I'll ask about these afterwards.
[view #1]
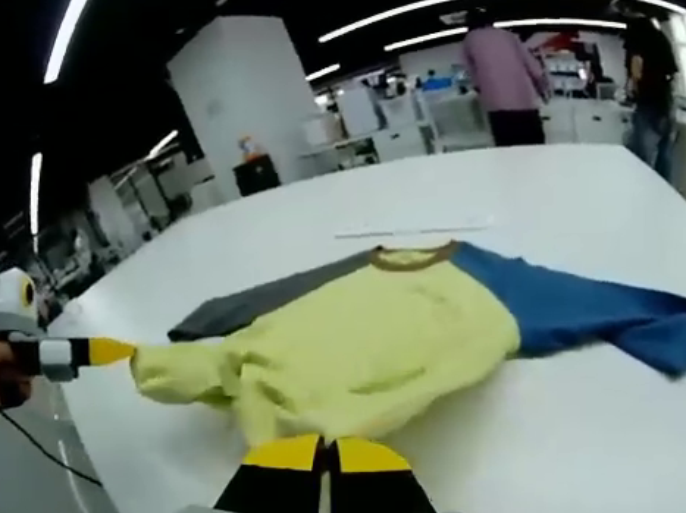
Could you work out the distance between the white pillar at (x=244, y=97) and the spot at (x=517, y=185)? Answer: approx 278.1 centimetres
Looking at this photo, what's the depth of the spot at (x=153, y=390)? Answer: Around 21.4 centimetres.
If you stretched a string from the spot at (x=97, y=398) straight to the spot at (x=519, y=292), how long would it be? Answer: It's about 65.1 centimetres.
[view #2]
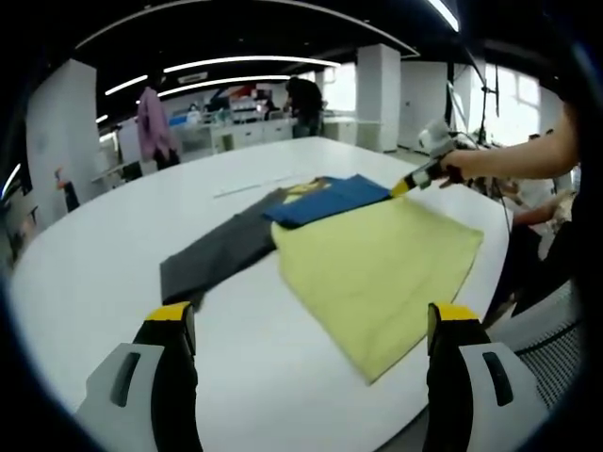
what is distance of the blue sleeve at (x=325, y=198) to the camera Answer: 44.3 centimetres.
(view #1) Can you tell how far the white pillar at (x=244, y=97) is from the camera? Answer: Somewhere near 261.2 centimetres.
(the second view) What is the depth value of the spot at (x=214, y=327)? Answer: Its depth is about 18.5 centimetres.
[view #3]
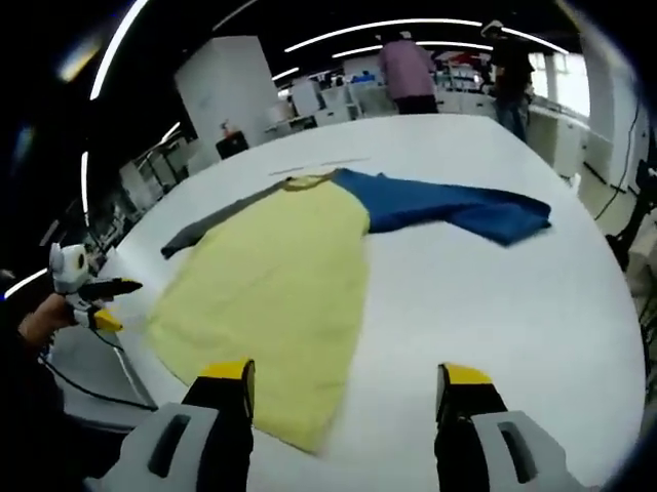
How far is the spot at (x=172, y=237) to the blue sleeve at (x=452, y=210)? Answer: About 67.7 centimetres.
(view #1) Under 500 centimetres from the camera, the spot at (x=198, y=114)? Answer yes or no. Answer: yes
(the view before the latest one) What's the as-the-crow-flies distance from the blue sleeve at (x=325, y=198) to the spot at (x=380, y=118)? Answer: Close to 408.2 centimetres.
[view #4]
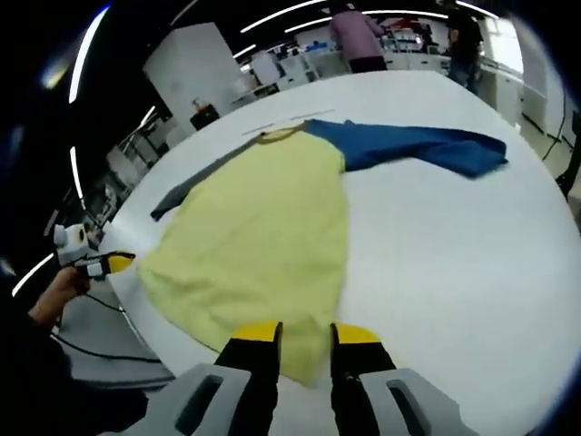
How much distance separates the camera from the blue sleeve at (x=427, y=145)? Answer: The depth is 19.7 centimetres.
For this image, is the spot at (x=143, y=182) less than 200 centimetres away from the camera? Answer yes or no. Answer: yes
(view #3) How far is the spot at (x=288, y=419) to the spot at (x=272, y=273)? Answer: That's roughly 16.8 centimetres.
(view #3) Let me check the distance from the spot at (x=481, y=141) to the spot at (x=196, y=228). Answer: About 76.3 centimetres, straight-line.
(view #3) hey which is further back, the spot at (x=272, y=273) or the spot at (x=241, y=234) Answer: My answer is the spot at (x=241, y=234).
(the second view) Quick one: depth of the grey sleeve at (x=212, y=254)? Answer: Roughly 28.6 centimetres from the viewpoint.
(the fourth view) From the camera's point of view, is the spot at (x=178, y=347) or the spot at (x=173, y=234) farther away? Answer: The spot at (x=173, y=234), it's more distant.
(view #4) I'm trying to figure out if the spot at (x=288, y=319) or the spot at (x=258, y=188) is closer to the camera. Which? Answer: The spot at (x=288, y=319).
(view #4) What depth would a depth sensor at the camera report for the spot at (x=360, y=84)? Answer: Looks like 51.0 centimetres.
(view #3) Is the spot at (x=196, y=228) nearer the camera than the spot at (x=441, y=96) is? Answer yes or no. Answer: yes
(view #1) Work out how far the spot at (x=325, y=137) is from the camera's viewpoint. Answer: It's about 260.3 centimetres away.
